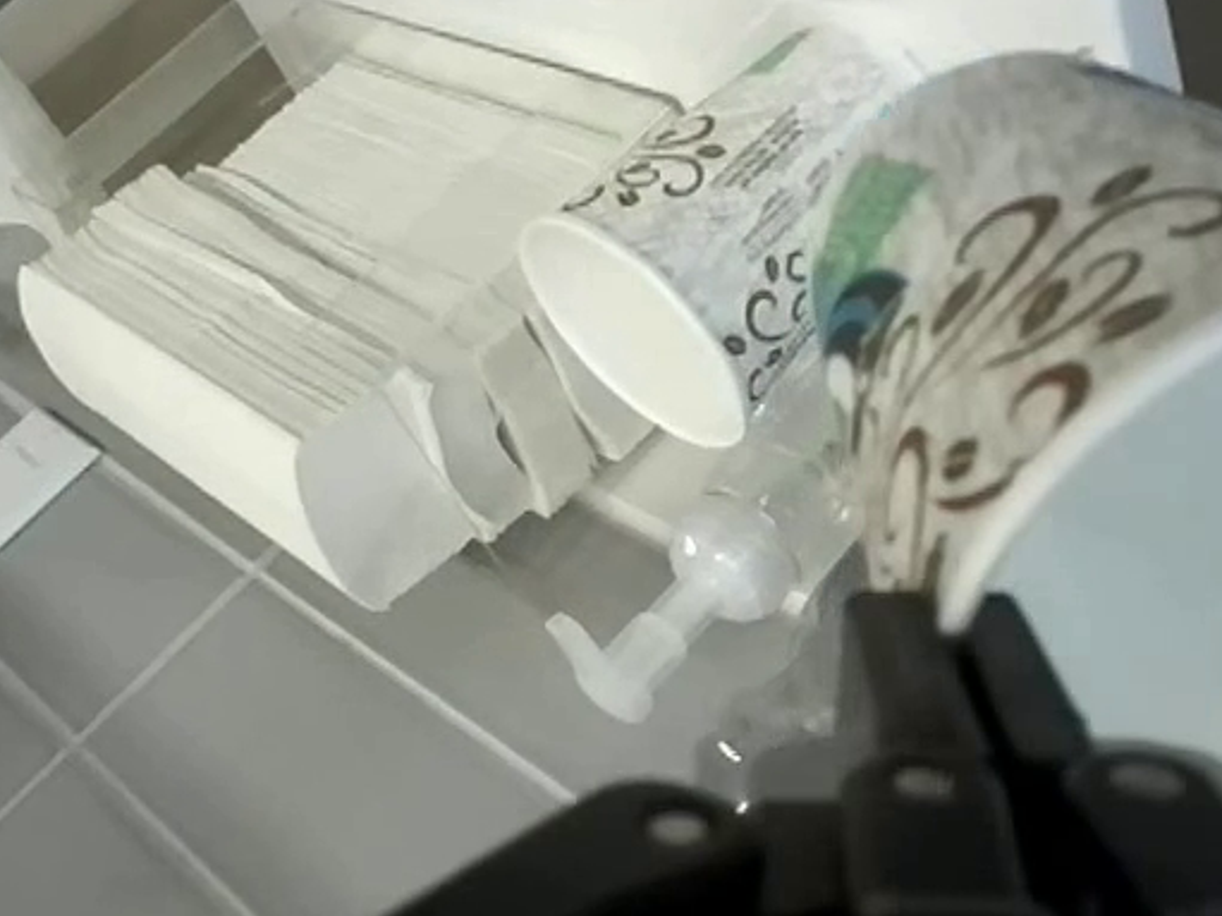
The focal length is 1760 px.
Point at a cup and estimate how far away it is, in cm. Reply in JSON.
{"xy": [661, 261], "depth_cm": 47.3}
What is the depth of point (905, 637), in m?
0.156
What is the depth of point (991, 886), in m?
0.111
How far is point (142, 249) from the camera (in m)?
0.717
